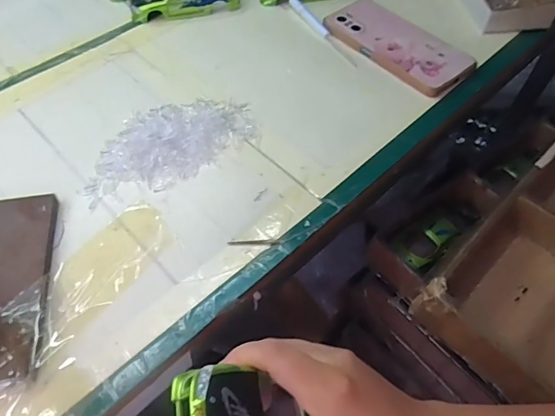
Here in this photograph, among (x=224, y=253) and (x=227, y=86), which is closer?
(x=224, y=253)

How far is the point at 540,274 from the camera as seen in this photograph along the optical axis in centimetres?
44.1

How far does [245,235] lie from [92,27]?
13.10 inches

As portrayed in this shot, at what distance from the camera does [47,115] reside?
420 millimetres

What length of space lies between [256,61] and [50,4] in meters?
0.265

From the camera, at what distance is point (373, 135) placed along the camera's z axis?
0.419 metres

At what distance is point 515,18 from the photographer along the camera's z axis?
0.501 m

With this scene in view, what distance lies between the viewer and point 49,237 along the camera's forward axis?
13.40 inches

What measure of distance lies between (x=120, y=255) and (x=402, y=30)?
1.237ft

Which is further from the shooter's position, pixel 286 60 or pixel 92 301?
pixel 286 60

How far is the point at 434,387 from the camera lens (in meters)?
0.498

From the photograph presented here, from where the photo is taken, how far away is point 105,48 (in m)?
0.481

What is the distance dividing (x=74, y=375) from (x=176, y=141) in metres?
0.206

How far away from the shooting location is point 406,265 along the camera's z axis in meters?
0.461

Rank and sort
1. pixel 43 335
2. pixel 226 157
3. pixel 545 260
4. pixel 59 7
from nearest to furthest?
1. pixel 43 335
2. pixel 226 157
3. pixel 545 260
4. pixel 59 7

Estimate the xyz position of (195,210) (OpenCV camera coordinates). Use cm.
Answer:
(-6.8, 0.2, 36.9)

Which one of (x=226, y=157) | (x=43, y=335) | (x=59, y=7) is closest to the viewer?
(x=43, y=335)

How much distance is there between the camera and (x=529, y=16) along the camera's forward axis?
49.9 cm

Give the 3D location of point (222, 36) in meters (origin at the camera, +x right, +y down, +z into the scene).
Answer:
(-0.062, -0.195, 0.503)

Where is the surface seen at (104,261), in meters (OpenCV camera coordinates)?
(-0.133, 0.041, 0.341)

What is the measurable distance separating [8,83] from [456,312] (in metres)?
0.479

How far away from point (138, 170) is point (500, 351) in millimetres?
330

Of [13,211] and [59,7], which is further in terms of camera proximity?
[59,7]
